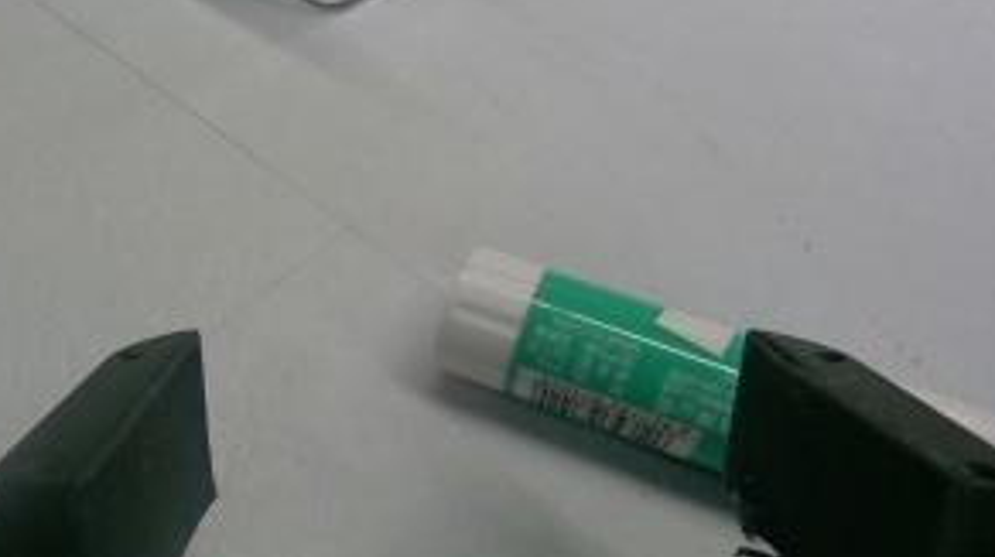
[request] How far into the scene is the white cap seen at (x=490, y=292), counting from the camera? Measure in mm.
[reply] 138 millimeters
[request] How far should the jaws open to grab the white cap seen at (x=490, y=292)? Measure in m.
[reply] 0.013 meters
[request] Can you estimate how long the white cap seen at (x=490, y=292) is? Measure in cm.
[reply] 2.3 centimeters
